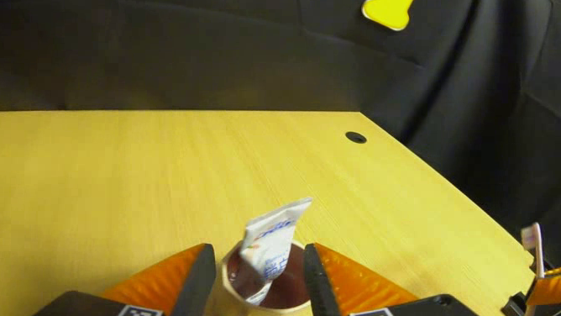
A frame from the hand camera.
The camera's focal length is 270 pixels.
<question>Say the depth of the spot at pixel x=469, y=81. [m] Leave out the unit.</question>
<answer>0.677</answer>
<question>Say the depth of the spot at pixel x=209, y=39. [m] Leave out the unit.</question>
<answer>0.404</answer>
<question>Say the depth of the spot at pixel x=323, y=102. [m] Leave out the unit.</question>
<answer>0.653</answer>
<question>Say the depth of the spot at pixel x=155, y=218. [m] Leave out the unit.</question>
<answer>0.298</answer>
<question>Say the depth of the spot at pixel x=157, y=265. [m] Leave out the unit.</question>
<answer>0.114</answer>
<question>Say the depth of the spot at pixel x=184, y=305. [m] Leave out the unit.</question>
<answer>0.084</answer>
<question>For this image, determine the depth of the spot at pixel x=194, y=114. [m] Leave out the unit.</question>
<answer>0.523</answer>
